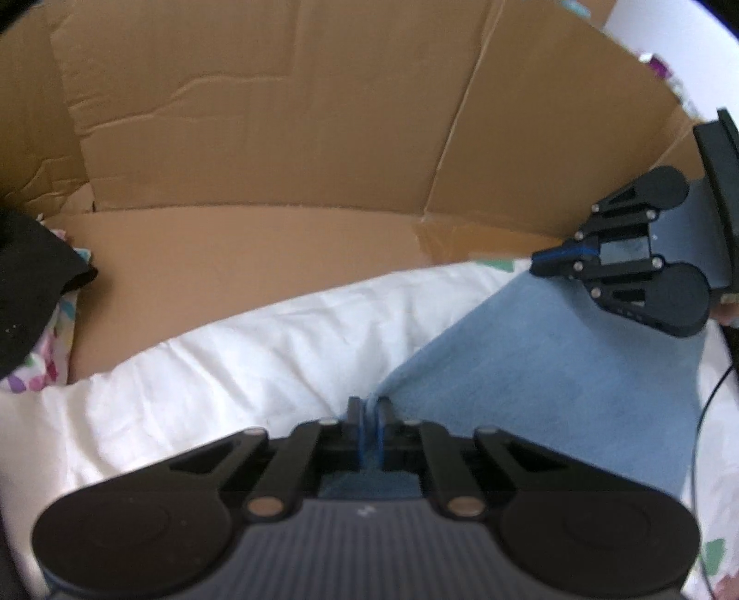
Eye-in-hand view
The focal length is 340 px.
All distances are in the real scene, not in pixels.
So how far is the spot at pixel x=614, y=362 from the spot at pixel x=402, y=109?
Approximately 9.7 inches.
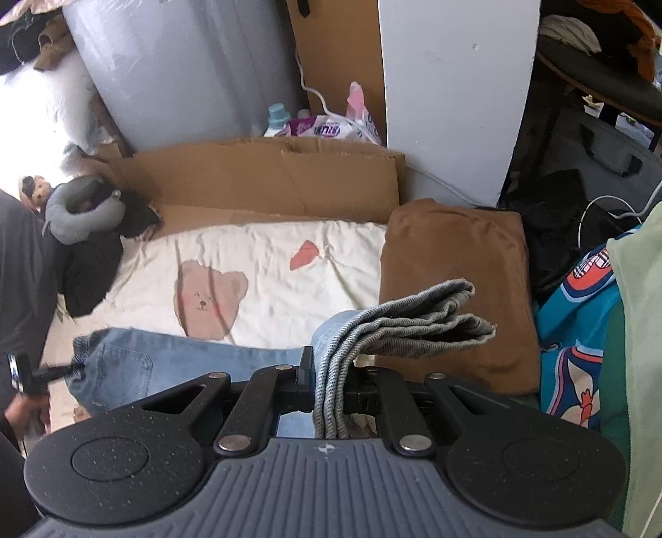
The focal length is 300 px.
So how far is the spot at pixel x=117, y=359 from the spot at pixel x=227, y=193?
Approximately 19.8 inches.
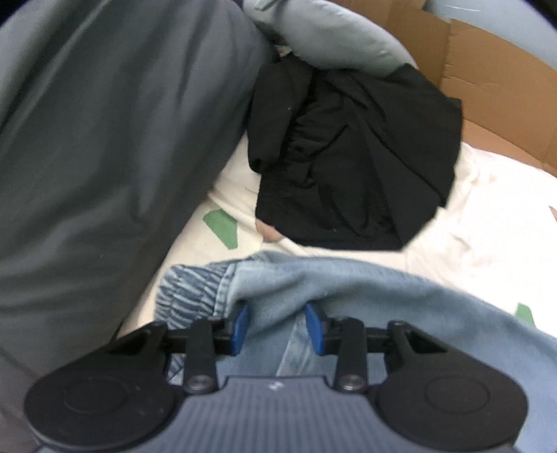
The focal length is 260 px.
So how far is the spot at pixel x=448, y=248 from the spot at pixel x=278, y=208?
Approximately 7.2 inches.
